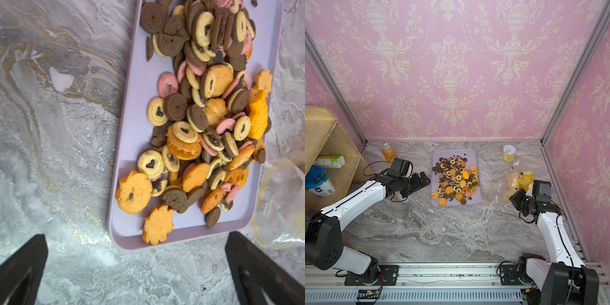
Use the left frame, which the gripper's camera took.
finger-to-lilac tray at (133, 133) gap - 12.3 centimetres
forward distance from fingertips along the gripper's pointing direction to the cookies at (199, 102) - 15.9 centimetres
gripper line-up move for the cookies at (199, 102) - 7.5 centimetres to the right, 1.9 centimetres up
